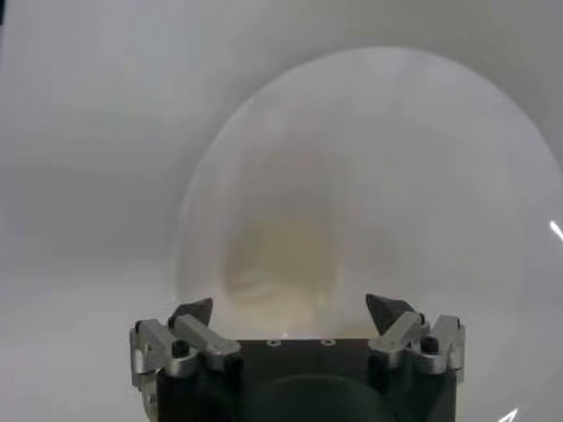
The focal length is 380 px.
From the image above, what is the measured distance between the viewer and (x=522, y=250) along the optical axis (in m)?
0.311

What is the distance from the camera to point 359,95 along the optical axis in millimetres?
276

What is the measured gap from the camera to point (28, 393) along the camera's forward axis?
0.806 ft

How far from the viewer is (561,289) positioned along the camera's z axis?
0.319 metres

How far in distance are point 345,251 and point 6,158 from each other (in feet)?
0.795

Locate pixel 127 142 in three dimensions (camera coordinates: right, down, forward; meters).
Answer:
(-0.106, -0.047, 0.259)

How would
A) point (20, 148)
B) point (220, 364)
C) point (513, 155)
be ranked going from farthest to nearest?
point (513, 155) > point (20, 148) > point (220, 364)

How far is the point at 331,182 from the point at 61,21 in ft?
0.708

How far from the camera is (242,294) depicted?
268mm

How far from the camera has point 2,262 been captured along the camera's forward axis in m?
0.243

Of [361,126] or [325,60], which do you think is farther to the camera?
[361,126]

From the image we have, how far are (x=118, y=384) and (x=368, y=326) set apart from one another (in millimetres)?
186

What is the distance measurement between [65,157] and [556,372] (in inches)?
16.98

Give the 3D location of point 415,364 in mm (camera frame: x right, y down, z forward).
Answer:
(54, 62, 152)

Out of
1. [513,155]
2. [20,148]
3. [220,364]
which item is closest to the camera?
[220,364]

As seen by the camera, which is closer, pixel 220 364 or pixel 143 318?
pixel 220 364

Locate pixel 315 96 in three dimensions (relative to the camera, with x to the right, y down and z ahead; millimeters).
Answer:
(24, -79, 266)

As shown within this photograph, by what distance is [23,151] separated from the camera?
0.805 feet

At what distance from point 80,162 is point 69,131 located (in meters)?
0.022

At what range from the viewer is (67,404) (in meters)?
0.250

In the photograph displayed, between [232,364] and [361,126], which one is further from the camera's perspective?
[361,126]

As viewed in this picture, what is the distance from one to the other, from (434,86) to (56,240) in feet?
0.951

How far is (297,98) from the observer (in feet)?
0.853
